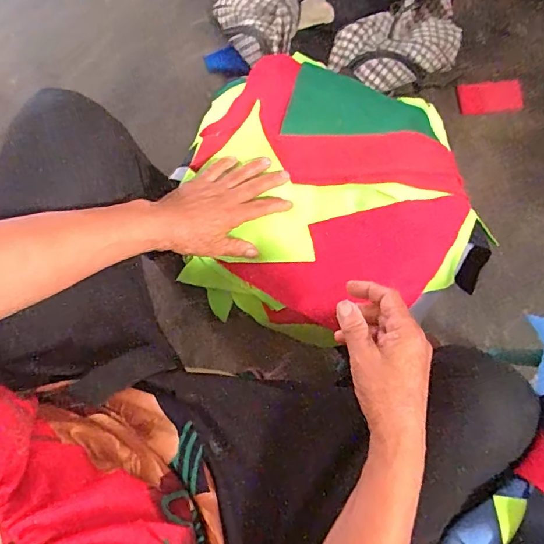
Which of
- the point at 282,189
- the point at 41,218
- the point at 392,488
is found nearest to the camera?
the point at 392,488

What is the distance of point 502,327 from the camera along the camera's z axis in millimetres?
872

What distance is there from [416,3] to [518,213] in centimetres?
44.6

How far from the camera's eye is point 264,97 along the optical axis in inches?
22.02

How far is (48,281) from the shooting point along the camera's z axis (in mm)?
390

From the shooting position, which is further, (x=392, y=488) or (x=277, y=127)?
(x=277, y=127)

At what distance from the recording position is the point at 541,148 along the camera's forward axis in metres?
0.904

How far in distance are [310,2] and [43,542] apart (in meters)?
1.053

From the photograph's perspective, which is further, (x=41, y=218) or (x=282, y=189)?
(x=282, y=189)

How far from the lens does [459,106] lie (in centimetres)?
91.9

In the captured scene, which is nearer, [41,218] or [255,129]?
[41,218]

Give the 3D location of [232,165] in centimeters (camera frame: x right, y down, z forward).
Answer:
(-4.7, -12.4, 54.5)

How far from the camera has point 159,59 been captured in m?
0.944

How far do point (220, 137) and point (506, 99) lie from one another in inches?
26.21

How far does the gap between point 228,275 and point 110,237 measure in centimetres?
15.5

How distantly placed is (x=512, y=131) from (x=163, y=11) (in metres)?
0.742

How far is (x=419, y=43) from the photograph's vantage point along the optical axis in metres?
0.864

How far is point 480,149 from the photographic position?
2.986ft

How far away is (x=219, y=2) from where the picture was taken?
2.981 feet

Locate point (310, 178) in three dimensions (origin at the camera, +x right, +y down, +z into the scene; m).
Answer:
(0.045, -0.109, 0.545)

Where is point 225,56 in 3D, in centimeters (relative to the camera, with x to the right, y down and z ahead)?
(-9.0, -41.9, 90.8)

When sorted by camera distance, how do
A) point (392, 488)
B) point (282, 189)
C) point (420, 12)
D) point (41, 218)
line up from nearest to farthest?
point (392, 488) < point (41, 218) < point (282, 189) < point (420, 12)

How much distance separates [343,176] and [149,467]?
14.46 inches
